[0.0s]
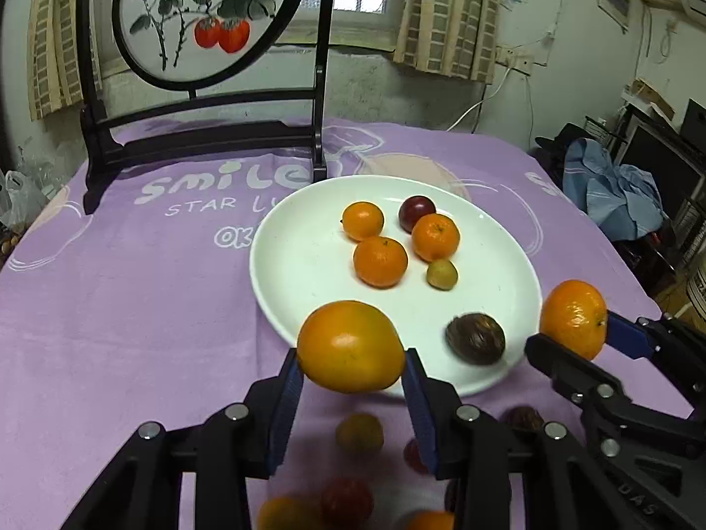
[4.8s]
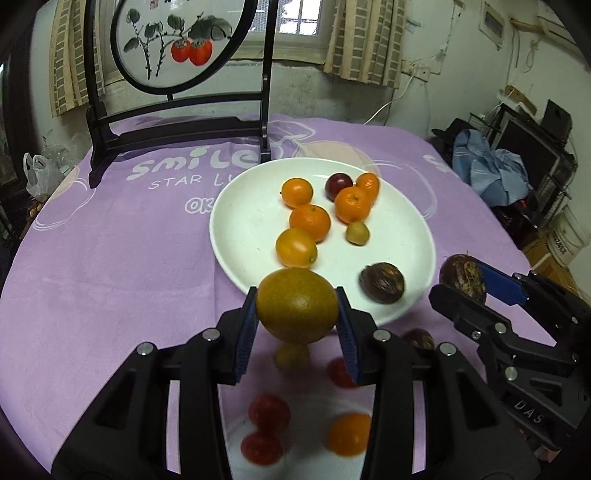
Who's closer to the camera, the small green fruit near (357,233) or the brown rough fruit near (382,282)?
brown rough fruit

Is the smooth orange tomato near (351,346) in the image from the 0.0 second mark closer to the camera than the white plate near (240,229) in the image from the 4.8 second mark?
yes

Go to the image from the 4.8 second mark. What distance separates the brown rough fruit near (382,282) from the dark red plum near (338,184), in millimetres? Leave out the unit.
146

